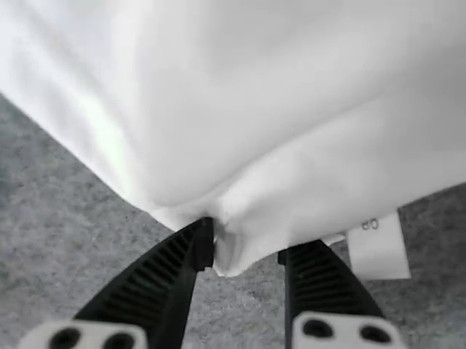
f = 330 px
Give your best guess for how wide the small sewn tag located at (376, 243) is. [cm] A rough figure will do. About 2 centimetres.
